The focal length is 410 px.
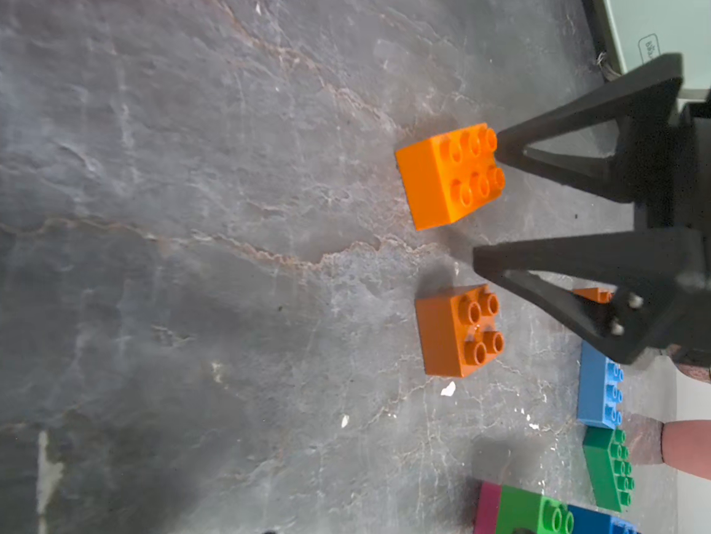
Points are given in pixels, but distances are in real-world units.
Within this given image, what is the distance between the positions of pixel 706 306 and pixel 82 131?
0.180 metres

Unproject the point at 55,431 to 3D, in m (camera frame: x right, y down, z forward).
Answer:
(-0.062, 0.033, 0.090)

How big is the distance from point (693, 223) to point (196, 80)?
0.522ft

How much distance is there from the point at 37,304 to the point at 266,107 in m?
0.078

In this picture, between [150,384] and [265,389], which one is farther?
[265,389]

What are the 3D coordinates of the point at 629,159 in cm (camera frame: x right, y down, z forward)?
(12.9, -4.7, 18.7)

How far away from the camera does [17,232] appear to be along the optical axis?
0.091 meters

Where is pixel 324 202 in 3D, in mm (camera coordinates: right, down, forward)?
(-10, -20, 146)

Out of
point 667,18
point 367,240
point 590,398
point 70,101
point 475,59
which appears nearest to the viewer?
point 70,101

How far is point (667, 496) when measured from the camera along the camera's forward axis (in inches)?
19.88

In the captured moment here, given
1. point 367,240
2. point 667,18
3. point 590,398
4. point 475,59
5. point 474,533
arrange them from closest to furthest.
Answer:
1. point 367,240
2. point 474,533
3. point 475,59
4. point 590,398
5. point 667,18

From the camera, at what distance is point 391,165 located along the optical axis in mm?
172

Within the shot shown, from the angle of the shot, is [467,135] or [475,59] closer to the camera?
[467,135]

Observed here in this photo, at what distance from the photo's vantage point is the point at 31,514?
3.34 inches

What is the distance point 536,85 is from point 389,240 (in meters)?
0.194

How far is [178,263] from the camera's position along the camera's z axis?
0.111m

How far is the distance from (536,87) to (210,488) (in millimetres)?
294

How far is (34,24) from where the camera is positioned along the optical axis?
98 mm

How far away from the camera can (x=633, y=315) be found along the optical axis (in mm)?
151

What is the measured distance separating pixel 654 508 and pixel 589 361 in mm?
322

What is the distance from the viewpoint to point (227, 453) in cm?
11.3

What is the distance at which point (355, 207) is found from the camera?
15.6 cm
